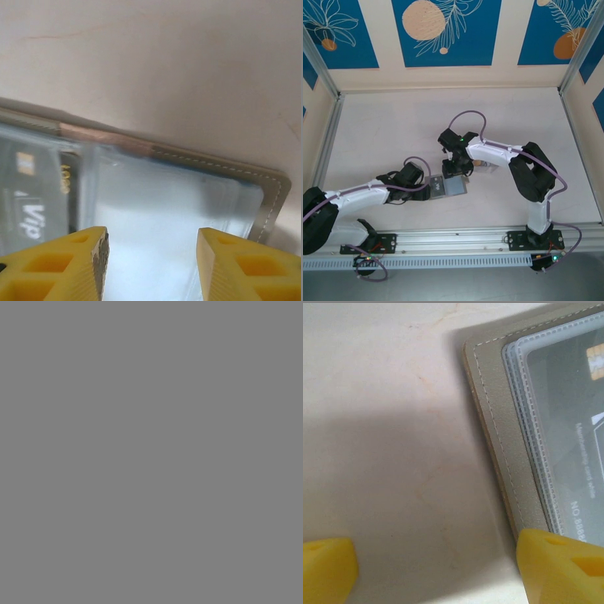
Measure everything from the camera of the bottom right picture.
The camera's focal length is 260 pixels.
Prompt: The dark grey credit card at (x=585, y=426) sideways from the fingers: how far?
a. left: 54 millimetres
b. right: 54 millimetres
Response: b

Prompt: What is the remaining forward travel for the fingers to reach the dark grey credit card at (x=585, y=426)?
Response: 16 millimetres.

